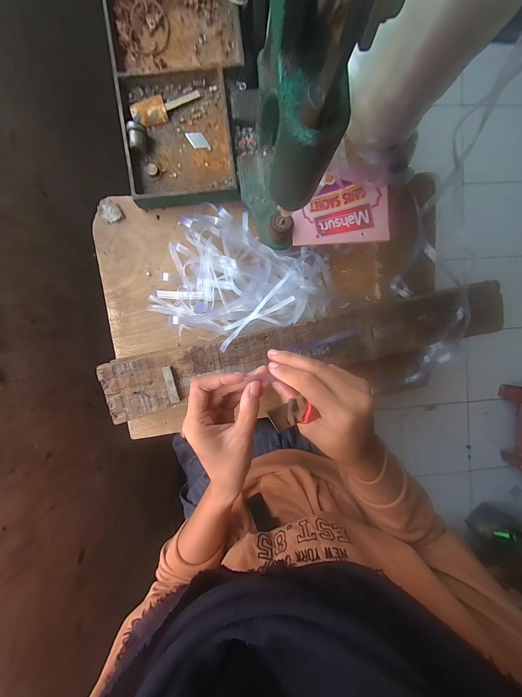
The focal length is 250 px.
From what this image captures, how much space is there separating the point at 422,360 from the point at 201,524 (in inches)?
13.05

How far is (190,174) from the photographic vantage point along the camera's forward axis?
1.027ft

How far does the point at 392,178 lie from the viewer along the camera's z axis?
30.8 cm

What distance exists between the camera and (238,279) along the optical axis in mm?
315

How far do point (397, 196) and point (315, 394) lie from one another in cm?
33.2

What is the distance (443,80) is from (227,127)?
221 mm

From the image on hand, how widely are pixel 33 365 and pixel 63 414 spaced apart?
97 millimetres

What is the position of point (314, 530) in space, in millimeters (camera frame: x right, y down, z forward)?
(56, 189, 258)

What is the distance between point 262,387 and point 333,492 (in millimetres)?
230

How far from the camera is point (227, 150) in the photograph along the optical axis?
312 mm

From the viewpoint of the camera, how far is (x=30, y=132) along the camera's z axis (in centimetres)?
36.4

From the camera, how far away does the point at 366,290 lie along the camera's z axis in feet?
1.186

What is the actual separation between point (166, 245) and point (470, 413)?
1295 millimetres

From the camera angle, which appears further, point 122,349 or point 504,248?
point 504,248

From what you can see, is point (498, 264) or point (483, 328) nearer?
point (483, 328)

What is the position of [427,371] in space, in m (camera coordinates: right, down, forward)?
(0.226, 0.031, 0.338)

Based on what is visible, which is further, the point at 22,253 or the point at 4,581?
the point at 22,253

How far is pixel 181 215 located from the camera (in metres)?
0.326

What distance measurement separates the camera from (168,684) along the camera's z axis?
112mm

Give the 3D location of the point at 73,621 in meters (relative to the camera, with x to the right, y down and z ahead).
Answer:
(-0.283, 0.413, 0.377)

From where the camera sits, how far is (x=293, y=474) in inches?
13.72

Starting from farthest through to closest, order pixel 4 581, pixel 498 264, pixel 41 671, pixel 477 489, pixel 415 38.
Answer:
pixel 498 264 → pixel 477 489 → pixel 41 671 → pixel 4 581 → pixel 415 38

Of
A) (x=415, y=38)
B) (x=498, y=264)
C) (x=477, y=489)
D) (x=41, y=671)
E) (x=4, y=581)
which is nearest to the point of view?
(x=415, y=38)
